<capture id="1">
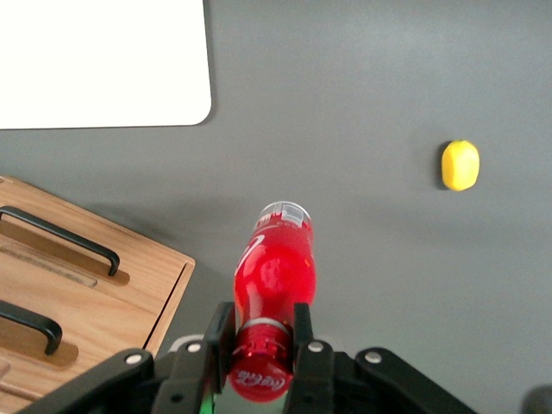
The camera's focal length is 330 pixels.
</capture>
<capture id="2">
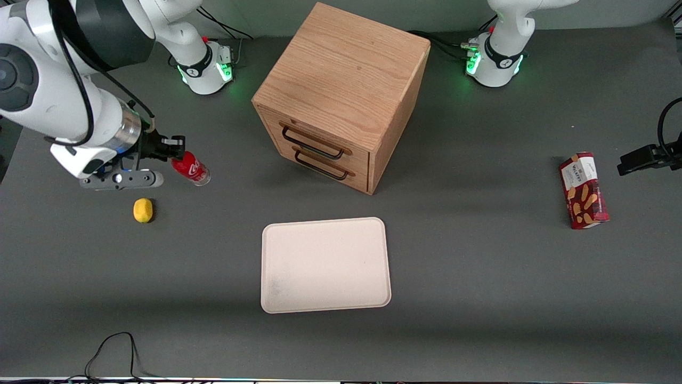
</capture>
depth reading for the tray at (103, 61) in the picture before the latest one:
478 mm
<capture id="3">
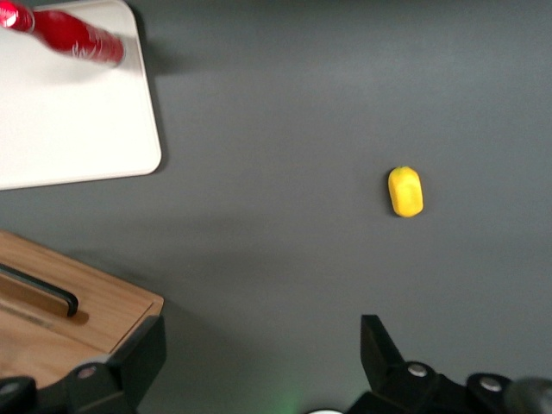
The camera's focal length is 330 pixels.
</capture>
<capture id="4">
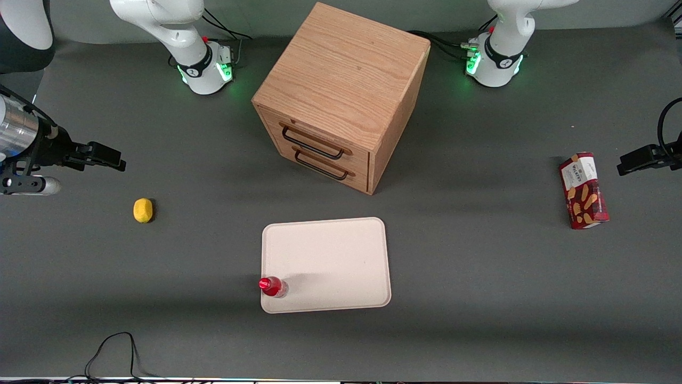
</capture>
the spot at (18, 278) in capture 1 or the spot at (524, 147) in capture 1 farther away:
the spot at (524, 147) in capture 1
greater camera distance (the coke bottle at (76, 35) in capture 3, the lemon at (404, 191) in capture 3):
the lemon
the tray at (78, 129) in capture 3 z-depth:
554 mm
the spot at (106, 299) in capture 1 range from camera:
413 mm
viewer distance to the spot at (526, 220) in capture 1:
595 mm
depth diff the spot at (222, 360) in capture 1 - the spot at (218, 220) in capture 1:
-448 mm
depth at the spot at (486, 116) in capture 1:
527 mm
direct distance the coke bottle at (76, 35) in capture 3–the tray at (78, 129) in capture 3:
188 mm
